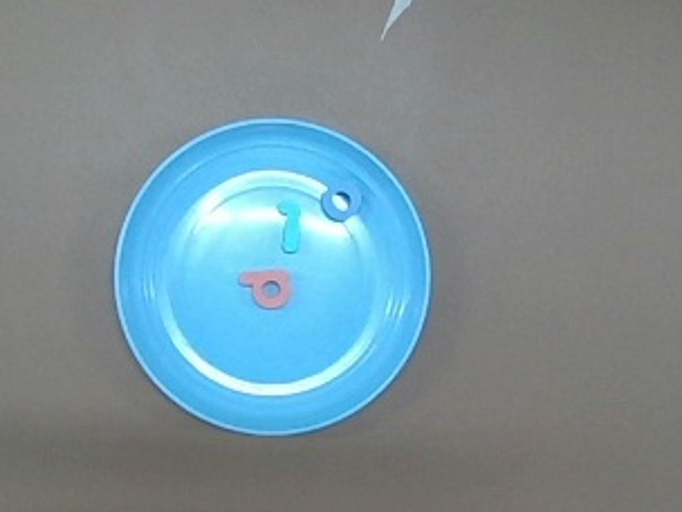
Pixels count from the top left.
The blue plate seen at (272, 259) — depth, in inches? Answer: The camera is 22.1 in from the blue plate seen at (272, 259).
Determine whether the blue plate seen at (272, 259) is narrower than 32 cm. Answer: Yes.
